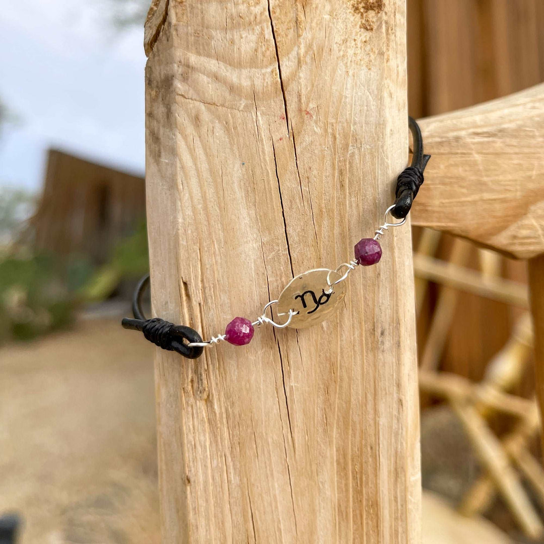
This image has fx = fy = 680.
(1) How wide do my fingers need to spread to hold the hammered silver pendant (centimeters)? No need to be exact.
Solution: 1
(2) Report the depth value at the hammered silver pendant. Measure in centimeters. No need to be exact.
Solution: 15
